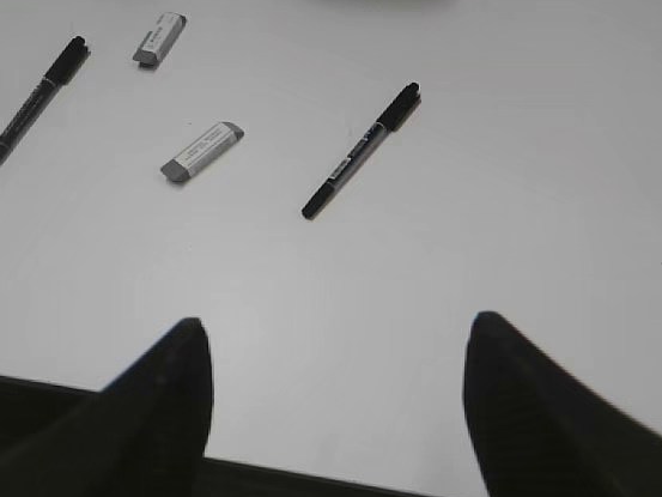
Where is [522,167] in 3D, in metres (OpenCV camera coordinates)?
(0.133, -0.057, 0.404)

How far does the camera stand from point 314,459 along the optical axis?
0.32 meters

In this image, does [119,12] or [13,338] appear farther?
[119,12]

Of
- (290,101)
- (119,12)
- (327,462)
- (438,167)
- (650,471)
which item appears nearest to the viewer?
(650,471)

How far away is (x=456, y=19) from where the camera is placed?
480 millimetres

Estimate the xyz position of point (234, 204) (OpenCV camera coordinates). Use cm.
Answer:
(-6.5, -3.0, 39.7)

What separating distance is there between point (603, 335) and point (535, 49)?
23.9 cm

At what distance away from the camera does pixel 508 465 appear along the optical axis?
0.10 m

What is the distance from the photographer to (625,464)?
0.228 feet

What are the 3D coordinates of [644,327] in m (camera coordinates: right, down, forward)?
(0.185, 0.047, 0.344)

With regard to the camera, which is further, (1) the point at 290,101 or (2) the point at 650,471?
(1) the point at 290,101

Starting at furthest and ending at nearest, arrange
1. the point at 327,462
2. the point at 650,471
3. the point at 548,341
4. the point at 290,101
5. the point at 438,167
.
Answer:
1. the point at 290,101
2. the point at 438,167
3. the point at 548,341
4. the point at 327,462
5. the point at 650,471

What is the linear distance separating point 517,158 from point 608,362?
0.15 metres

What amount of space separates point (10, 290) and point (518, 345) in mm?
354

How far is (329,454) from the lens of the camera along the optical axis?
0.32 m

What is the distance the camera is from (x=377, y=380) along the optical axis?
33.5 cm

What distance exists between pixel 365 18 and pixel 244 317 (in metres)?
0.28

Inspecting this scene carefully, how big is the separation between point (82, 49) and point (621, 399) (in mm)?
449

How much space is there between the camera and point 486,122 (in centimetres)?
42.5

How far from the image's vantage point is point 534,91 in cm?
43.8

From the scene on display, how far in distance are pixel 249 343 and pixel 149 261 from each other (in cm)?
8.8

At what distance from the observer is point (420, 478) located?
30.9 cm

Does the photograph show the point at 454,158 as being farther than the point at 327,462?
Yes
